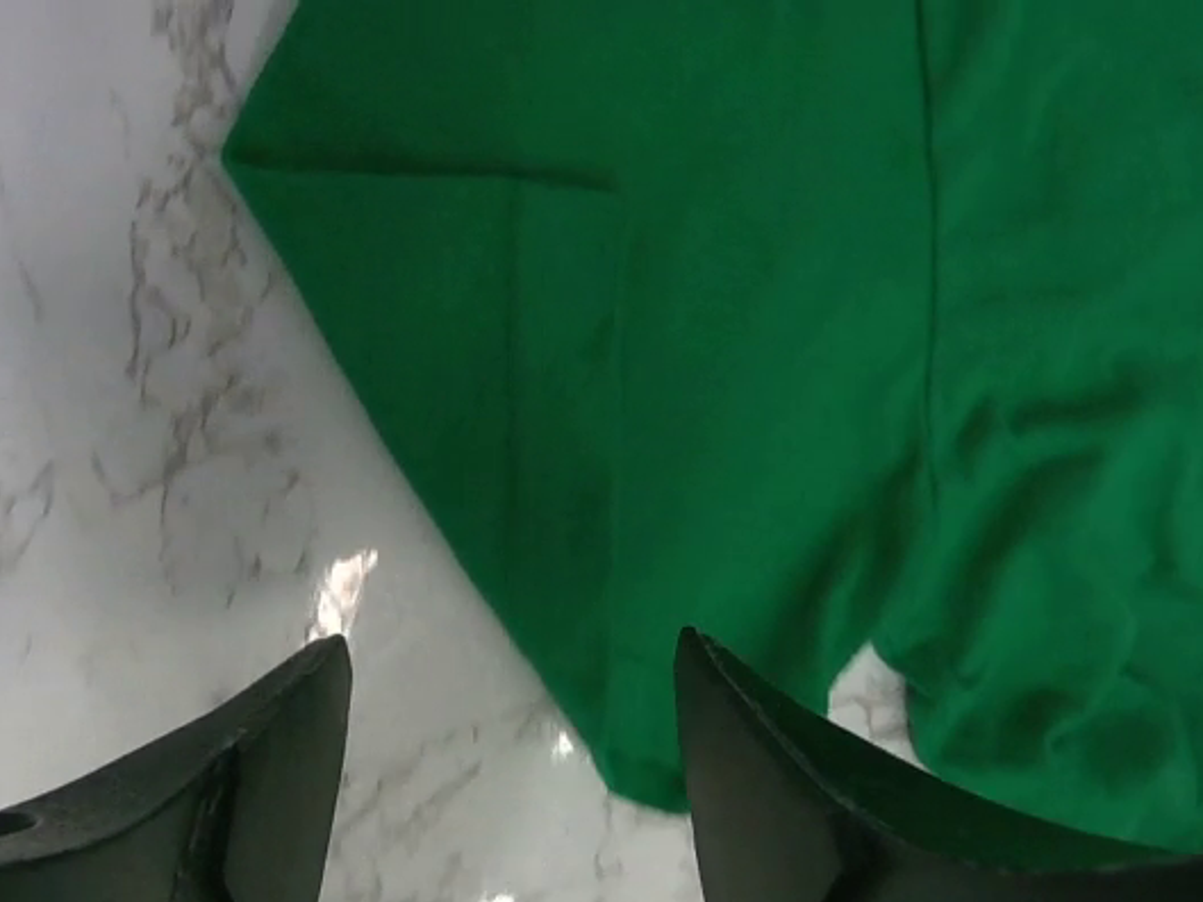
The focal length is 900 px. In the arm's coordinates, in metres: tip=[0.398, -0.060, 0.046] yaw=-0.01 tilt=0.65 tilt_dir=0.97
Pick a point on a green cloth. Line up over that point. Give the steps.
Green cloth: at (785, 328)
Where the gripper would land: (448, 594)
Gap right in the picture ~ 0.071 m
Gap up in the picture ~ 0.049 m
Picture right, in the arm's axes = (cos(yaw), sin(yaw)) = (cos(-0.01), sin(-0.01)) = (1.000, -0.010)
Picture up, in the arm's axes = (-sin(yaw), cos(yaw)) = (0.010, 1.000)
Move = gap right * picture right + gap up * picture up = 0.071 * (1.000, -0.010) + 0.049 * (0.010, 1.000) = (0.071, 0.048) m
Target = tip + move = (0.398, -0.060) + (0.071, 0.048) = (0.469, -0.012) m
Distance to move = sqrt(0.071**2 + 0.048**2) = 0.086 m
Lined up to begin with (within 0.02 m)? 0.086 >= 0.02, so no
